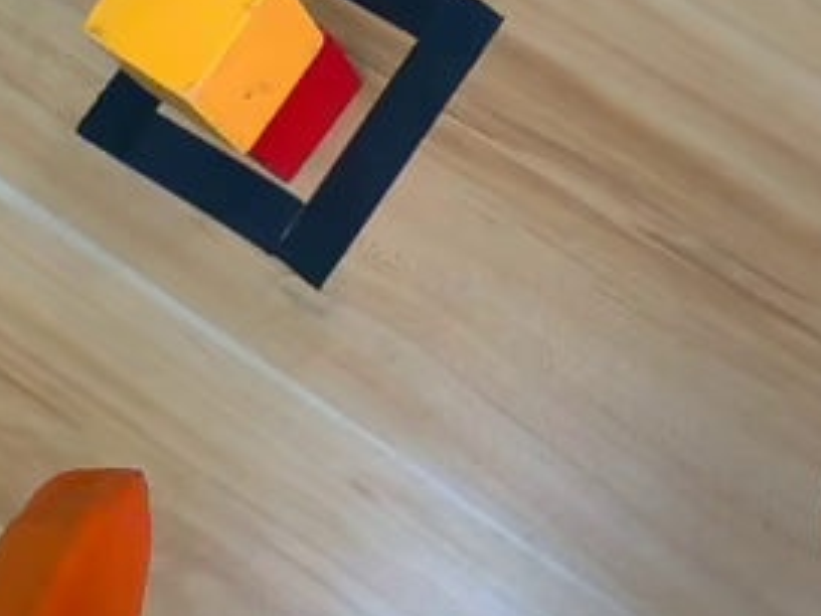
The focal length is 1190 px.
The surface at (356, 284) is 0.0 cm above the table.
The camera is 34.9 cm above the table.
